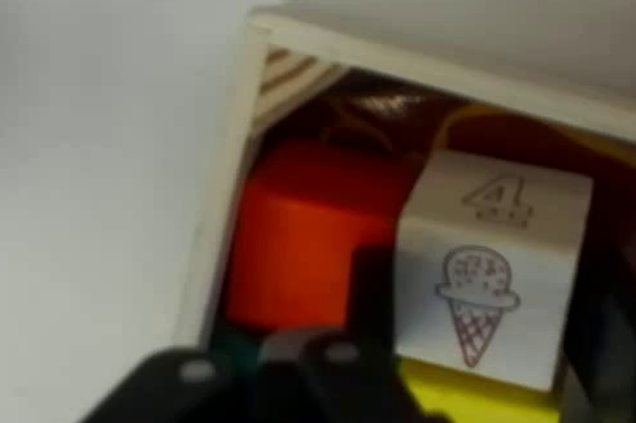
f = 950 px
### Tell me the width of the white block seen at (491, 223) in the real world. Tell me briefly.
About 2.9 cm.

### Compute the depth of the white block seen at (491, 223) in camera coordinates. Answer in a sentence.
The camera is 15.9 cm from the white block seen at (491, 223).

